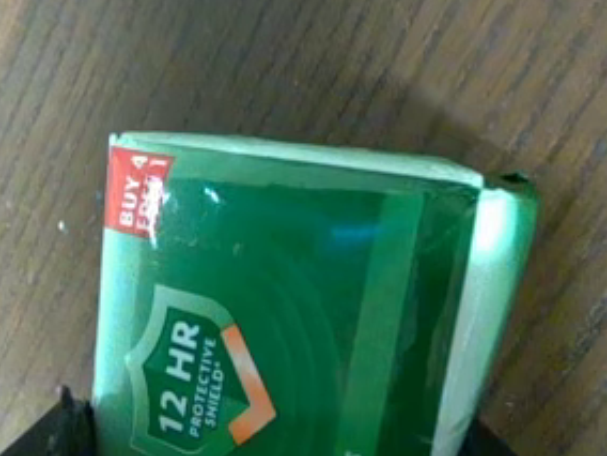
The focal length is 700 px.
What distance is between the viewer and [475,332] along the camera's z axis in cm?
7.4

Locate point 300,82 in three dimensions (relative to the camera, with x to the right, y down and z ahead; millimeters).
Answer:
(-1, -22, 106)

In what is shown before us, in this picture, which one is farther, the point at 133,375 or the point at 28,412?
the point at 28,412

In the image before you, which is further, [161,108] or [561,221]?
[161,108]

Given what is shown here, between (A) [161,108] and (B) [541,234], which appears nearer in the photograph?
(B) [541,234]

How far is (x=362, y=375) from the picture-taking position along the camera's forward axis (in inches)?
2.93

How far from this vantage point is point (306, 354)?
0.249 feet

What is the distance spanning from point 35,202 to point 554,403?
95 millimetres

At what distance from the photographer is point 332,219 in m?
0.07

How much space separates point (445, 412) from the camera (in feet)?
0.25

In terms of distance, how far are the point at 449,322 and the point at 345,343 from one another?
0.01m

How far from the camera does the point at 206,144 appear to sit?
78mm

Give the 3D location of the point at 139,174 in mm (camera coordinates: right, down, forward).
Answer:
(-19, -6, 80)

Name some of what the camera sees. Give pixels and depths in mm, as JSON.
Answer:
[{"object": "green soap carton", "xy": [289, 356], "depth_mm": 76}]

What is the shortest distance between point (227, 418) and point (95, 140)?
6.4 centimetres

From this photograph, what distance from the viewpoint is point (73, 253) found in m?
0.13

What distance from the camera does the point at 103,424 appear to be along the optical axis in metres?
0.09
